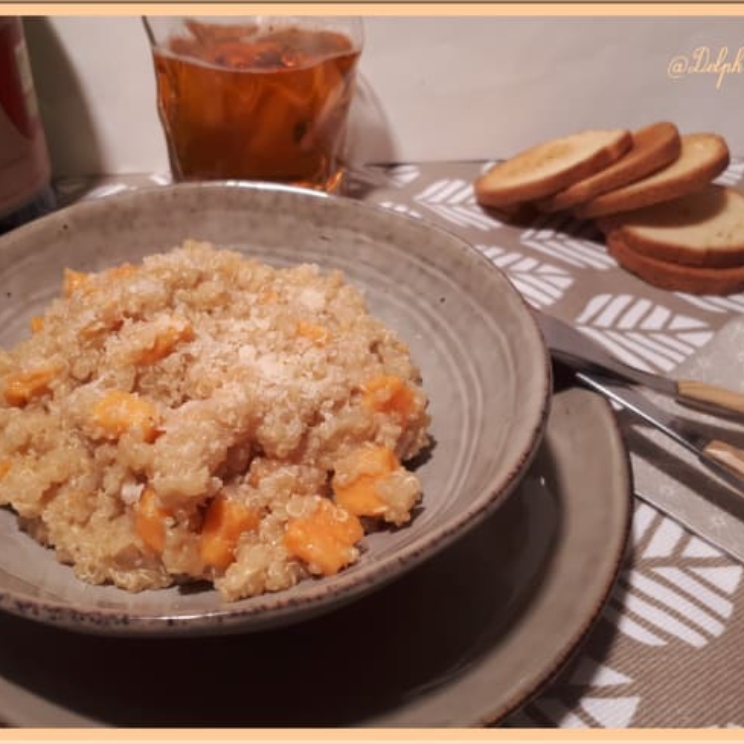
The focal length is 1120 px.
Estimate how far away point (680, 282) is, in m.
0.41
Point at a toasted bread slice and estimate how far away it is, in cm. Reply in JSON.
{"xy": [697, 229], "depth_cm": 41.9}
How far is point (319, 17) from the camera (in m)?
0.42
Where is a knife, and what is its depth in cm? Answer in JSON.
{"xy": [616, 369], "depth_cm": 33.7}
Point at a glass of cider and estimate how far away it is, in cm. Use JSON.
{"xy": [256, 95], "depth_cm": 40.8}
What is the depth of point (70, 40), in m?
0.45
